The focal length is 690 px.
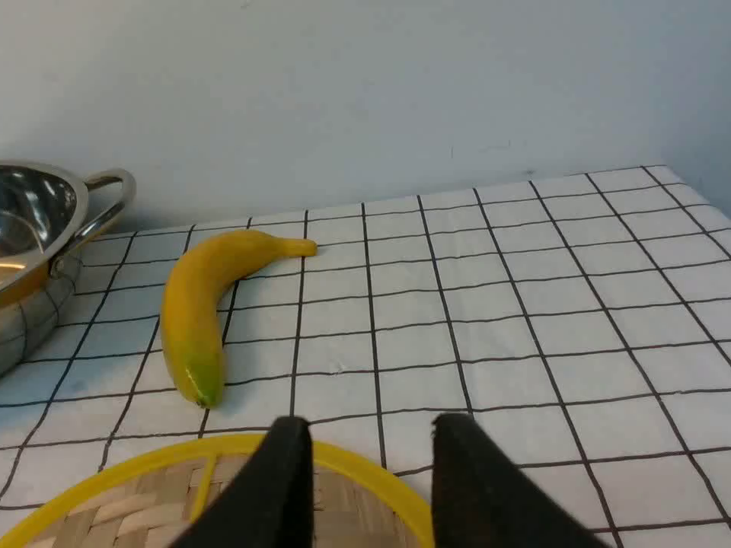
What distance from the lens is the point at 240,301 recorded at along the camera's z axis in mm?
467

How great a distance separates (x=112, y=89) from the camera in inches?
20.29

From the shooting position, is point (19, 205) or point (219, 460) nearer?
point (219, 460)

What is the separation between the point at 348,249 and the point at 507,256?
0.379 feet

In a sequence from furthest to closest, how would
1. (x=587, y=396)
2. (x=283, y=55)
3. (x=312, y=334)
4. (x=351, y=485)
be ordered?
(x=283, y=55) → (x=312, y=334) → (x=587, y=396) → (x=351, y=485)

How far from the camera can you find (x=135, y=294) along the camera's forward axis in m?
0.487

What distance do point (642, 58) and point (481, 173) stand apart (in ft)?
0.477

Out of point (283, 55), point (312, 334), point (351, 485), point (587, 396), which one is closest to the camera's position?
point (351, 485)

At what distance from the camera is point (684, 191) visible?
0.545 m

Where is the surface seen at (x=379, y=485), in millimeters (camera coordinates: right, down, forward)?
(6, 93, 303)

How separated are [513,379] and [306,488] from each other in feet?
0.948

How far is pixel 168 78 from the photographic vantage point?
514 mm

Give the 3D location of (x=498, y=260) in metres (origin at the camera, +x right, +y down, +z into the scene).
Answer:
(0.092, -0.009, 0.483)

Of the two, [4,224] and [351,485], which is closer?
[351,485]

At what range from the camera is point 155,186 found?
1.845ft

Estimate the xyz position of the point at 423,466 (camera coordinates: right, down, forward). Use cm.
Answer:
(2.8, 9.2, 32.9)

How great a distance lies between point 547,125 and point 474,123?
59mm

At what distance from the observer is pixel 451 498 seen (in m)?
0.100

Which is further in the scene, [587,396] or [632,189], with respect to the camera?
[632,189]

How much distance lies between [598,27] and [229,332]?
0.349 meters

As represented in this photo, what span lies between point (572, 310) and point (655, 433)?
10.5 centimetres

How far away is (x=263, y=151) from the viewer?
553 millimetres

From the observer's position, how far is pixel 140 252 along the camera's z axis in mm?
542
